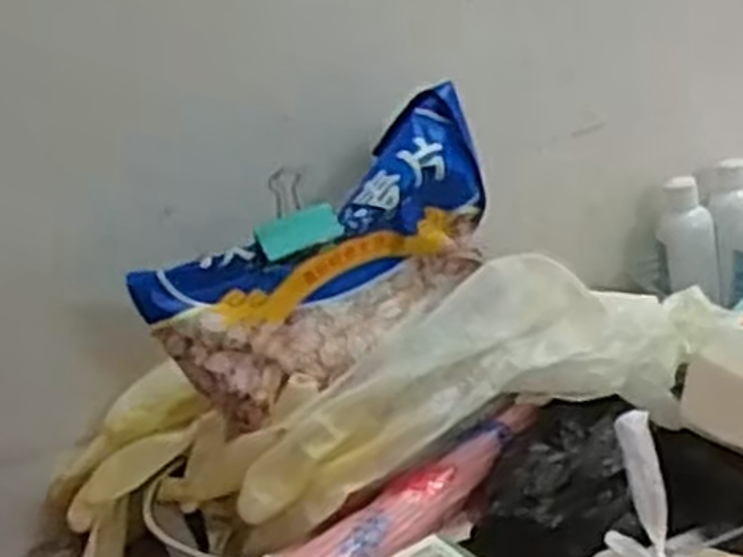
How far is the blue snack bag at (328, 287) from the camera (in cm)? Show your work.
Opposite edges: (171, 359), (481, 166)
Real span ~ 19.1 cm
Apparent span = sqrt((481 - 171)**2 + (359 - 166)**2) = 365 px
Focal length ~ 1110 px
Depth = focal length * real span / apparent span = 1110 * 19.1 / 365 = 58.1 cm
